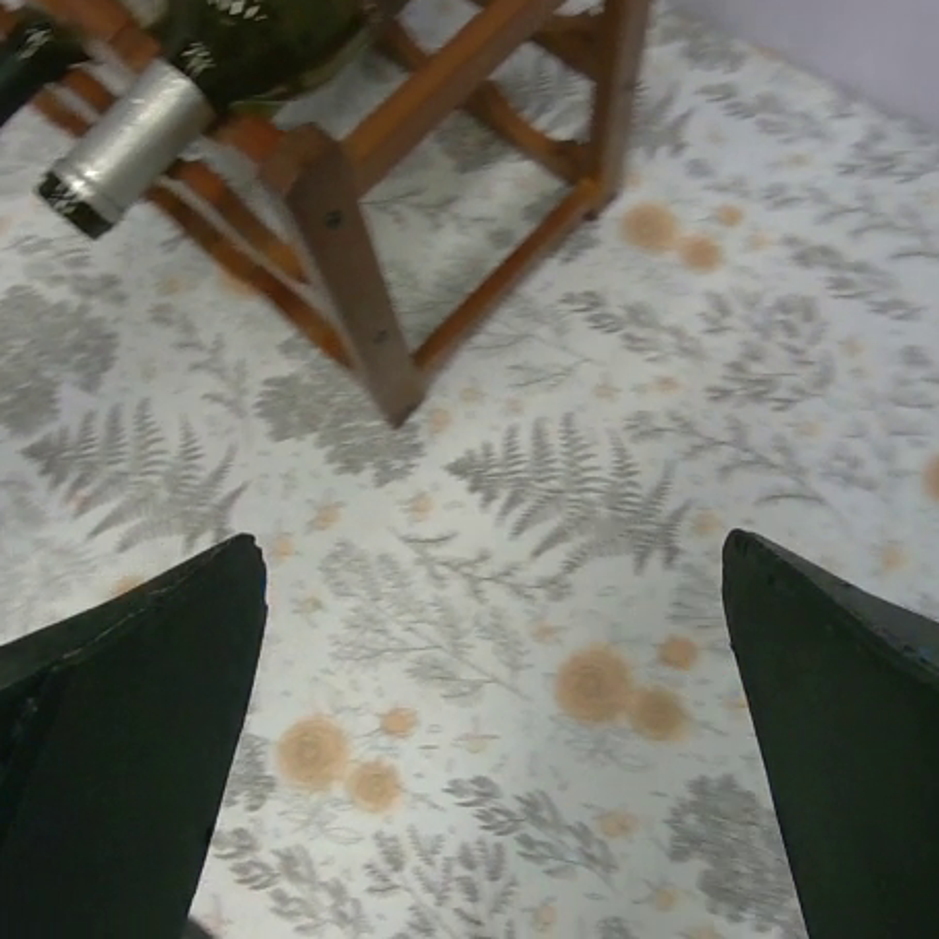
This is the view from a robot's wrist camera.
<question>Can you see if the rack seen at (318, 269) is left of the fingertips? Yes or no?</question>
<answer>yes</answer>
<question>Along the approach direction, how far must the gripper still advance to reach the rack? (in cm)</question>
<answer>19.1 centimetres</answer>
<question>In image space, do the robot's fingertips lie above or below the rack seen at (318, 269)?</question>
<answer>below</answer>
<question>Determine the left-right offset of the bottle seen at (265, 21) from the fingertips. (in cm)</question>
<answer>left 8.3 centimetres</answer>
